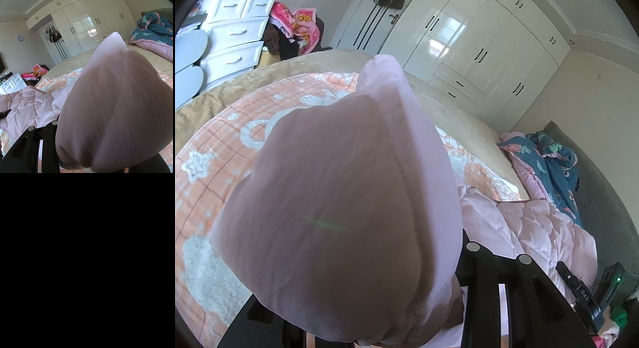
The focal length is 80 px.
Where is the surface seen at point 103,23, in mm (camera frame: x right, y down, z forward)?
(510, -1843, 1836)

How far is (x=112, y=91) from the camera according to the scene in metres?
0.063

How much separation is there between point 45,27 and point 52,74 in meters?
2.788

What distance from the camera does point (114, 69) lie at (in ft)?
0.237

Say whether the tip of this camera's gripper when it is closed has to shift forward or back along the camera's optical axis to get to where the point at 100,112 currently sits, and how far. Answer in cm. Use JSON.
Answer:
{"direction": "back", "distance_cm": 7.0}

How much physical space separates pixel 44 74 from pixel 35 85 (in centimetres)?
126.9

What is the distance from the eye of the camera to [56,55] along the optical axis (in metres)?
3.078

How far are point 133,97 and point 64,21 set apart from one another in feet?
9.104

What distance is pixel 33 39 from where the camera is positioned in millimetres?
2159

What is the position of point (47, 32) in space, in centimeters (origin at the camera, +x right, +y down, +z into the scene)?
(-151.2, -214.2, 242.5)

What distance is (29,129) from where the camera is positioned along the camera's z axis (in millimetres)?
59

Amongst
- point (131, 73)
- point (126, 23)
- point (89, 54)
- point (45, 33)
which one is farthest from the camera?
point (45, 33)

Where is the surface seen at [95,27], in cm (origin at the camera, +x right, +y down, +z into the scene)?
(27.0, -173.2, 194.0)

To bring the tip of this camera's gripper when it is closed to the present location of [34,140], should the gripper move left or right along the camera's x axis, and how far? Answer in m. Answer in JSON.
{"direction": "left", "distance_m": 0.042}

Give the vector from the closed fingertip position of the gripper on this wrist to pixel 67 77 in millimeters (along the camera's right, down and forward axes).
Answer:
(-141, -105, 491)

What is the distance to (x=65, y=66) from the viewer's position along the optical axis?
1088mm

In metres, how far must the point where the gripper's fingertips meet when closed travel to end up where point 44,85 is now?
0.699

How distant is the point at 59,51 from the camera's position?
2.950 meters

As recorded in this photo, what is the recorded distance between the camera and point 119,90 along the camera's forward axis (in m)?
0.060

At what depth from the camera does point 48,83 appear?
2.290 feet

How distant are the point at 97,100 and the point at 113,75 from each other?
0.027m

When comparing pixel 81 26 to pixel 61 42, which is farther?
pixel 61 42

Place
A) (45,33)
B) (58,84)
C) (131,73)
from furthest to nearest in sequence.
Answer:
(45,33)
(58,84)
(131,73)

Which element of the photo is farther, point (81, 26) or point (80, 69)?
point (81, 26)

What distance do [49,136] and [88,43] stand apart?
258.4 cm

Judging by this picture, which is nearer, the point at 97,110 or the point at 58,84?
the point at 97,110

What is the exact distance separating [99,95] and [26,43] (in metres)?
2.910
